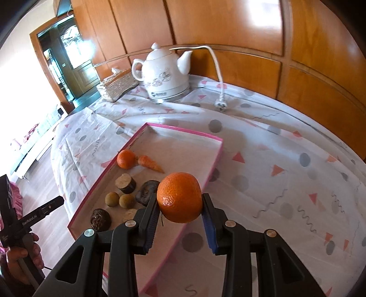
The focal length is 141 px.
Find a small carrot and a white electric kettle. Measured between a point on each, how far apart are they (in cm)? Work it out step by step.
Small carrot: at (151, 163), depth: about 26.1 cm
White electric kettle: at (164, 75), depth: about 35.9 cm
Offset in the image plane: about 25.4 cm
Depth offset = 35.9 - 26.1 = 9.8 cm
Distance = sqrt(offset in the image plane^2 + depth offset^2) = sqrt(25.4^2 + 9.8^2) = 27.2 cm
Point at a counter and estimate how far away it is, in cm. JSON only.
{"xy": [286, 160], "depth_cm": 23.2}
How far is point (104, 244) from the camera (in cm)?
6.2
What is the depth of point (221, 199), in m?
0.214
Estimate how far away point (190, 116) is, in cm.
32.2
